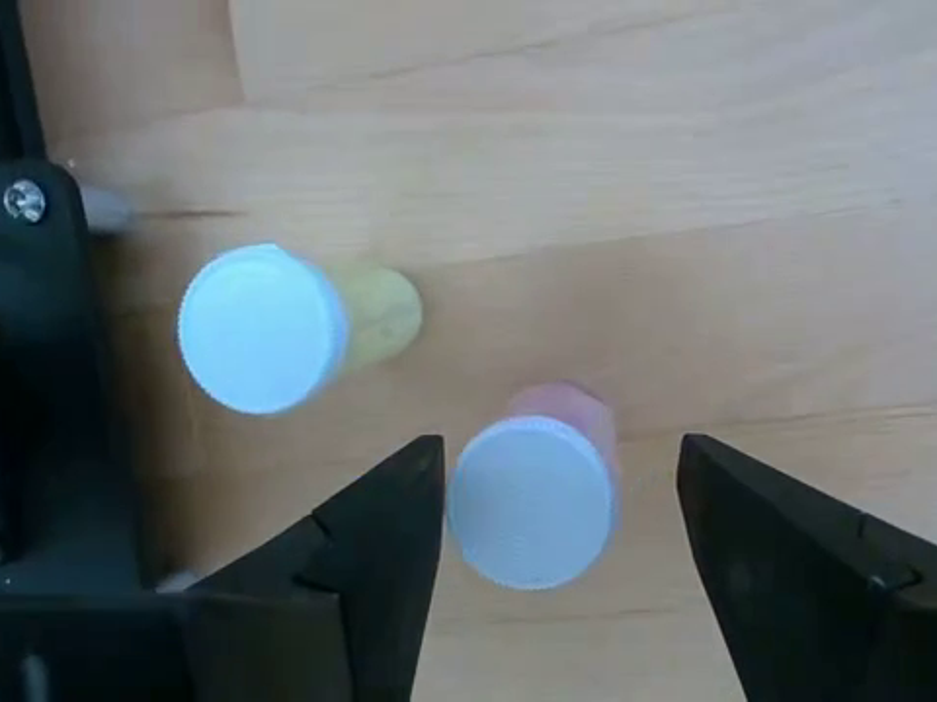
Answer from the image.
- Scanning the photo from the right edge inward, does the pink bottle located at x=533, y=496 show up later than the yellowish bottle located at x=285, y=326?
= no
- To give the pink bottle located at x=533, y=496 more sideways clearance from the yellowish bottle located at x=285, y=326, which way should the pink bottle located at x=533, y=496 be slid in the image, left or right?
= right
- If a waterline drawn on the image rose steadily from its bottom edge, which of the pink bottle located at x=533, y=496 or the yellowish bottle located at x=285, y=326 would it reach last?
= the yellowish bottle
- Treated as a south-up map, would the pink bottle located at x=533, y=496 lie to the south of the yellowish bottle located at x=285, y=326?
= no
